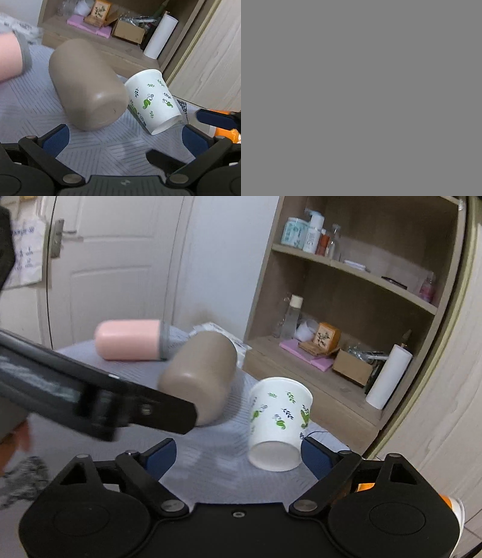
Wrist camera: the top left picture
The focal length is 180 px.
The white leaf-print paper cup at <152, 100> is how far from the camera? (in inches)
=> It's 9.2 inches away.
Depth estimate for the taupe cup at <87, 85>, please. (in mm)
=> It's 178 millimeters away.
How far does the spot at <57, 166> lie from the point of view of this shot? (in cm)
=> 7.0 centimeters or so.
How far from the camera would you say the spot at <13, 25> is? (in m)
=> Depth: 0.667 meters.
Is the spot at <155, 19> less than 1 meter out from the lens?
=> yes
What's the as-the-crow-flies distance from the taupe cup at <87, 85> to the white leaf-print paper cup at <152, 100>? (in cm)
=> Close to 9.6 centimeters.
